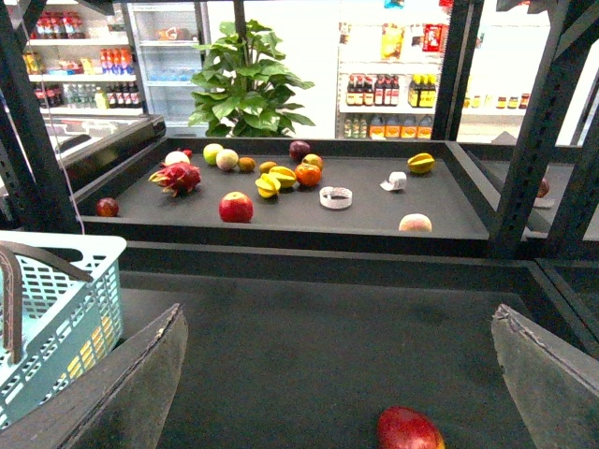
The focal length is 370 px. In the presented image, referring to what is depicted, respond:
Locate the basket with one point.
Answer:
[56, 291]

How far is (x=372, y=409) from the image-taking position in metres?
0.551

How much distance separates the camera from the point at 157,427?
83 mm

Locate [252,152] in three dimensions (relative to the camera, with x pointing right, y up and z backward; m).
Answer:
(-0.195, 0.313, -1.536)

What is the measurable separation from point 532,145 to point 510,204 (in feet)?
0.403

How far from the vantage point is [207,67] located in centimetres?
229.4

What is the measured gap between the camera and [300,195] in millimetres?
1177

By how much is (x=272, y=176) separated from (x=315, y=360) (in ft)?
2.288

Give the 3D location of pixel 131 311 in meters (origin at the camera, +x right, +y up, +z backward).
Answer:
(-0.336, -0.164, -0.742)

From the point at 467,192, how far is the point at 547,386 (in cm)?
119.1

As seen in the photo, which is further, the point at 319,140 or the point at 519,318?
the point at 319,140

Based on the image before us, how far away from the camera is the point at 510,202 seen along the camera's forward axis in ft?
2.422

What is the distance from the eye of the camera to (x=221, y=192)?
1.200m

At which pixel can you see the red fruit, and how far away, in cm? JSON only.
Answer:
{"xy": [409, 431], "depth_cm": 46.6}

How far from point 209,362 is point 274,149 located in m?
1.049

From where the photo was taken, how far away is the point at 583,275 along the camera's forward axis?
753 millimetres

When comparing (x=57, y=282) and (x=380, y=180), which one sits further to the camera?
(x=380, y=180)

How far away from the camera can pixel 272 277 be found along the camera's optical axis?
2.679ft

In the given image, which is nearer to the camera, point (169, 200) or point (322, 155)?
point (169, 200)
